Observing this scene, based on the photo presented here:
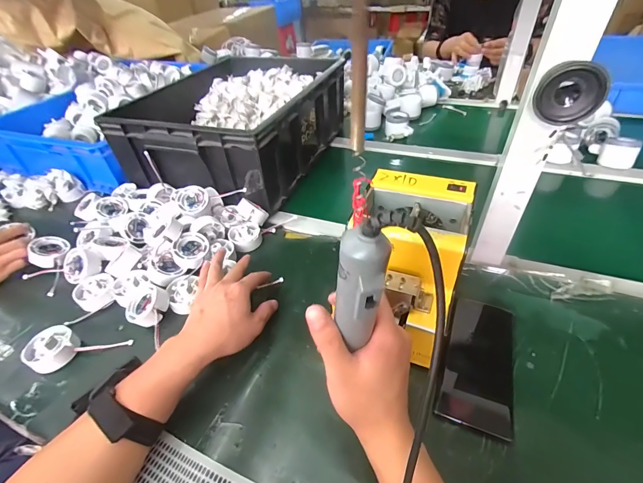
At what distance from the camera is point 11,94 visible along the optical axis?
0.997 m

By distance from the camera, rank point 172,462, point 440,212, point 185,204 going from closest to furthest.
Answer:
1. point 172,462
2. point 440,212
3. point 185,204

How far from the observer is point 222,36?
1.667 meters

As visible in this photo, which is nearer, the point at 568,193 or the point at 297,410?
the point at 297,410

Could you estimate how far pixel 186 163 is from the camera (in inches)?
25.18

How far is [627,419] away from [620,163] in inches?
21.62

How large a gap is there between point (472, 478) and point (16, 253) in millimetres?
743

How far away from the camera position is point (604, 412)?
336 millimetres

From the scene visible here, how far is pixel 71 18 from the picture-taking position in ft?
3.374

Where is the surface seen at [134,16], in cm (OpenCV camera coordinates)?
(-66.1, -79.5, 116.1)

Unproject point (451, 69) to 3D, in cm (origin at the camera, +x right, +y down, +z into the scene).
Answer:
(44.9, -59.2, 112.8)

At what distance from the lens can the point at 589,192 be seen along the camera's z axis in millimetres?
706

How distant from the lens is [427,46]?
1470mm

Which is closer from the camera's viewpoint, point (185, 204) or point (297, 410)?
point (297, 410)

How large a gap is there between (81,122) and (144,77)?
0.664 ft

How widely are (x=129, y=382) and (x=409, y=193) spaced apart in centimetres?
36.4

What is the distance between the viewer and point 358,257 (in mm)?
205

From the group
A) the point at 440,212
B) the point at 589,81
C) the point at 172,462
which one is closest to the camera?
the point at 589,81

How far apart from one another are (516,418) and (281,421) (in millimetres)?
240

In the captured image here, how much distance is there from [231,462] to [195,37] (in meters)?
1.868

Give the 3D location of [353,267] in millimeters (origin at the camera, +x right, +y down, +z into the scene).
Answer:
(21, 17, 210)

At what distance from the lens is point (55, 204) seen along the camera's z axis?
72.3 cm

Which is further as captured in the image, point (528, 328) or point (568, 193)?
point (568, 193)
